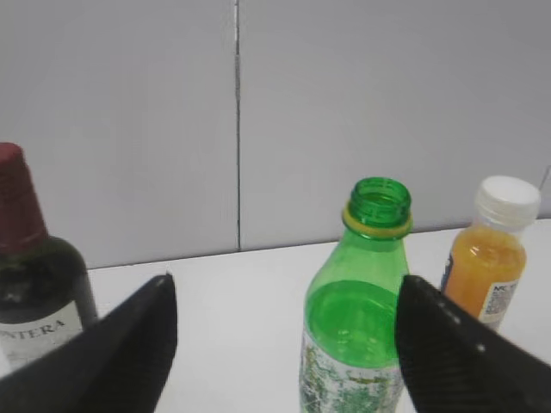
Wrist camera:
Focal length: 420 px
Which side of the dark bottle @ (30, 275) is the inner side, facing the orange juice bottle @ (491, 245), in the image, left or right?
Answer:
Right
If you cropped inward from the left edge of this photo, which would be cut off first, the orange juice bottle @ (491, 245) or the dark bottle @ (30, 275)?
Answer:
The dark bottle
